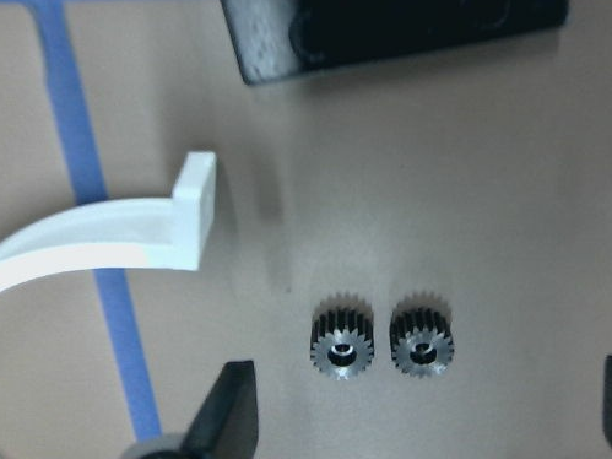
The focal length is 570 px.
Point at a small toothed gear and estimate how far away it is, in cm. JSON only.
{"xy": [421, 339], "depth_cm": 19.1}
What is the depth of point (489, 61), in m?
0.165
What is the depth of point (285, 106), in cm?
16.6
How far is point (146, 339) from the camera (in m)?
0.194
